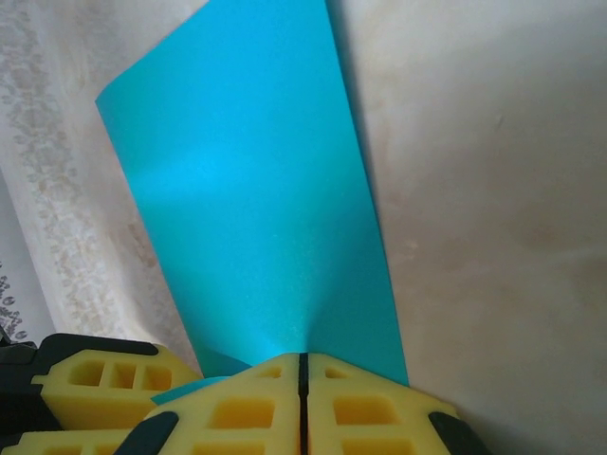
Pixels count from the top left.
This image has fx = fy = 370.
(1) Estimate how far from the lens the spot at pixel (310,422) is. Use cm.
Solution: 6.0
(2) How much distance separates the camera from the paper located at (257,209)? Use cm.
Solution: 9.2
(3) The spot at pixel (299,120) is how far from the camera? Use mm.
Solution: 73
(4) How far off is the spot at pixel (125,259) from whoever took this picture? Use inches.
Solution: 7.5
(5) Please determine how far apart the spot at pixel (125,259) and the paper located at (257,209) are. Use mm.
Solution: 129
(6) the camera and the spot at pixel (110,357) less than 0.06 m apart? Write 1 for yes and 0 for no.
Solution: 0
